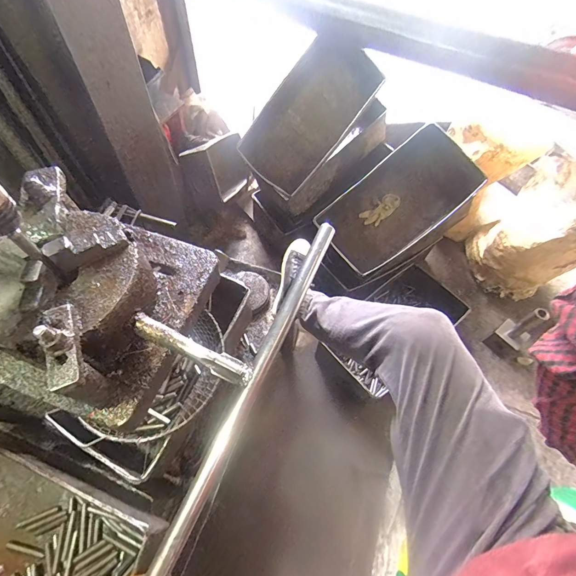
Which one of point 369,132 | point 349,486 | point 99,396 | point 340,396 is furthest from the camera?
point 369,132

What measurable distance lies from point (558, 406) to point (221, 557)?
1.164m

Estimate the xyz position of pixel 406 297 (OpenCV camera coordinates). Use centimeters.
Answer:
(54.2, 4.2, 155.8)

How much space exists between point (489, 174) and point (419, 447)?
1431 millimetres

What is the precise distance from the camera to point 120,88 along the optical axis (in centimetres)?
91.5

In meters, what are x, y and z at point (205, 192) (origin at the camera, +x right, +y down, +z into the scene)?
(-0.405, -0.466, 1.625)

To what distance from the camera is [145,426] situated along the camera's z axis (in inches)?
26.45

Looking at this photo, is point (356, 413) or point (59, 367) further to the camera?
point (356, 413)

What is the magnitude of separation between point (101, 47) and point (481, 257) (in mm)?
1625

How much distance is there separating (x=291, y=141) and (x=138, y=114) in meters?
0.732

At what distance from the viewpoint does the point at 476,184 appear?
1307 mm

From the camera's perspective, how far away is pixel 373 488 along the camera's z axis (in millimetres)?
1173

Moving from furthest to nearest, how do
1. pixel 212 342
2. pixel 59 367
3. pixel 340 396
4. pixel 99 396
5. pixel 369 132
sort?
pixel 369 132 > pixel 340 396 > pixel 212 342 > pixel 99 396 > pixel 59 367

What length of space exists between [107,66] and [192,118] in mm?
1110

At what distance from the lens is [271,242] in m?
1.737

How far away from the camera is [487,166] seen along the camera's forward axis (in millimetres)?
1523

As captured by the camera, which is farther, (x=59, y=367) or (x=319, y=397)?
(x=319, y=397)

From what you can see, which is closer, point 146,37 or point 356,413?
point 356,413

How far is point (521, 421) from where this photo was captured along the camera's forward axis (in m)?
0.498

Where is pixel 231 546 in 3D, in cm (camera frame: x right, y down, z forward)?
(-18.7, 85.6, 109.4)

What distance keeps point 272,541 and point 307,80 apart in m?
1.729

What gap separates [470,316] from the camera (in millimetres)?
1625

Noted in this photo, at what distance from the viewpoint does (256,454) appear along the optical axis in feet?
4.079
